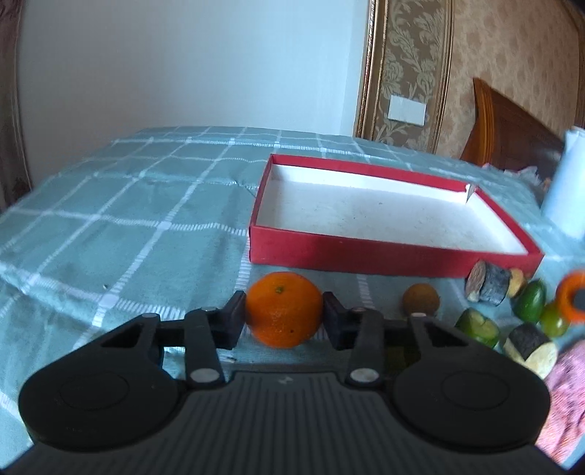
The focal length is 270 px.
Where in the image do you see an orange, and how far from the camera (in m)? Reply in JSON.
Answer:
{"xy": [283, 309], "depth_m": 0.127}

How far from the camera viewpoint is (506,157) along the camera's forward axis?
100.1 centimetres

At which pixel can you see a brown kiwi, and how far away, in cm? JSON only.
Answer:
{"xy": [421, 300], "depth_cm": 16.1}

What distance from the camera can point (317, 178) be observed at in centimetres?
35.3

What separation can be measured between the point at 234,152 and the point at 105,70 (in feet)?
2.110

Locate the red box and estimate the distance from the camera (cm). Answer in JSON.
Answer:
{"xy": [366, 256], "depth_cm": 19.5}

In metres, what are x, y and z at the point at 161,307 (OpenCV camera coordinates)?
(-0.080, 0.049, 0.158)

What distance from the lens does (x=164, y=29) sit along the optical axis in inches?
24.16

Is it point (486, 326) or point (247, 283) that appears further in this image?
point (247, 283)

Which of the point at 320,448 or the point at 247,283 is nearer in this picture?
the point at 320,448

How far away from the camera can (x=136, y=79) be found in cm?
67.5

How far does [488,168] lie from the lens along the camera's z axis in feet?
2.999

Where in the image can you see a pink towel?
[567,395]

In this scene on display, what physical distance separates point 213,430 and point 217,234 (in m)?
0.204

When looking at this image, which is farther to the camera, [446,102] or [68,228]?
[446,102]

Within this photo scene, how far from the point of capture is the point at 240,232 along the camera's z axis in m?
0.244

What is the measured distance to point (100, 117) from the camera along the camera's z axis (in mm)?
695

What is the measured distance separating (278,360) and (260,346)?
0.014 meters

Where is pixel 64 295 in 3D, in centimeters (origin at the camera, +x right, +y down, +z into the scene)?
(-16.1, 4.7, 14.7)

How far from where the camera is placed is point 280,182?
0.346m

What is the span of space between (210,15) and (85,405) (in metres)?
0.940
